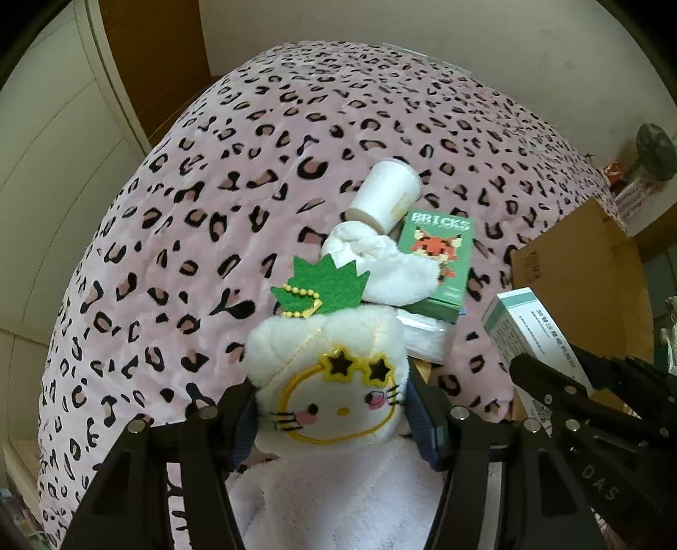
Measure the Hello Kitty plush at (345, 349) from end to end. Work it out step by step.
Real size: about 6.3 cm
Endpoints: (243, 364), (404, 342)
Size in pixels = sqrt((404 - 243)^2 + (364 - 342)^2) = 162 px
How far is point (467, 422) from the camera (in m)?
0.069
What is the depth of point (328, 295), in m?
0.103
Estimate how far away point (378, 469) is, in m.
0.189
